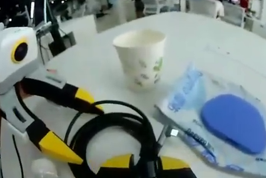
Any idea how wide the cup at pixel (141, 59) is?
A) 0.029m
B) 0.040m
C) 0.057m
C)
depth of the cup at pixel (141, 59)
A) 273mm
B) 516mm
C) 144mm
C)
